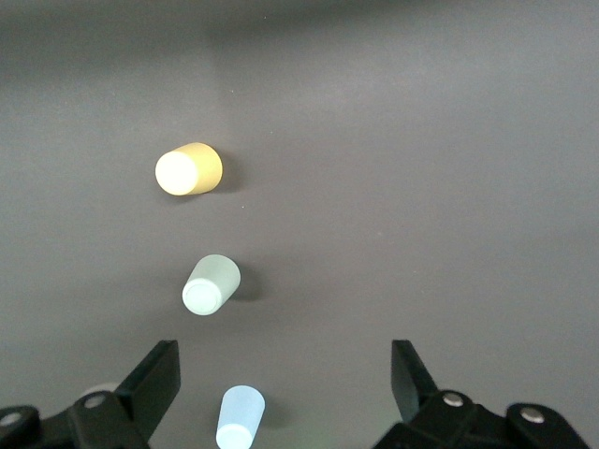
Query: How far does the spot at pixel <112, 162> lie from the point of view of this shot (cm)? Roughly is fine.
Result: 55 cm
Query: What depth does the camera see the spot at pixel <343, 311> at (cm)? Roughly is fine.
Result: 60 cm
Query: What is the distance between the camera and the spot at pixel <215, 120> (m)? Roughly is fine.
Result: 0.53 m
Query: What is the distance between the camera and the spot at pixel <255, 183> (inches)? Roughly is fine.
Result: 22 in
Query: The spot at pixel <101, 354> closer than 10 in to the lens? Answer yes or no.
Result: No
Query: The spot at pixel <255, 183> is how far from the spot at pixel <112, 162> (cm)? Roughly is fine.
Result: 22 cm
